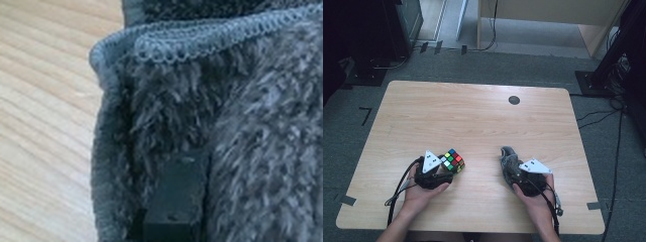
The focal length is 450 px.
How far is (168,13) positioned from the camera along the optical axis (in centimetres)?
12.3

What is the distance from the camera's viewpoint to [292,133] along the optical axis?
0.078 metres

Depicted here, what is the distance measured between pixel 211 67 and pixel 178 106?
0.038ft

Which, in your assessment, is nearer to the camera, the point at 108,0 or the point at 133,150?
the point at 133,150

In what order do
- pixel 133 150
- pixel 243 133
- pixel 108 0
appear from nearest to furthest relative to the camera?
pixel 243 133 < pixel 133 150 < pixel 108 0

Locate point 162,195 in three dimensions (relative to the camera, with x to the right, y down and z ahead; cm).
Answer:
(0.0, 1.3, 7.9)

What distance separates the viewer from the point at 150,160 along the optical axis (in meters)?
0.109

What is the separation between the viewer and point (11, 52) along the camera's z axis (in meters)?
0.214

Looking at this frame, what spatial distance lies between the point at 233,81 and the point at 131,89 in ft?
0.074

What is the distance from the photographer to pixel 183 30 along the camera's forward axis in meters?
0.114

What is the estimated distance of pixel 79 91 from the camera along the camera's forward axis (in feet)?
0.632

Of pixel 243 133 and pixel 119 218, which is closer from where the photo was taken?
pixel 243 133

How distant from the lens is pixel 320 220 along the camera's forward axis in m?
0.065

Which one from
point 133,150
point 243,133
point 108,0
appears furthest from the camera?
point 108,0

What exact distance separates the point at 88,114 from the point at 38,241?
53 mm

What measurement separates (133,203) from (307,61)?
5.5 cm

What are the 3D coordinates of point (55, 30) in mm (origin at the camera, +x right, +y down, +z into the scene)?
(-47, -41, 219)

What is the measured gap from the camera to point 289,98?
0.084 m

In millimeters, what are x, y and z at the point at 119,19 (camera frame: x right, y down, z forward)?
(-18, -46, 218)

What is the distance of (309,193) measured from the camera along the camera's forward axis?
0.068 metres

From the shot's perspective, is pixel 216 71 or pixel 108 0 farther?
pixel 108 0

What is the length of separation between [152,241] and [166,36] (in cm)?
5.4
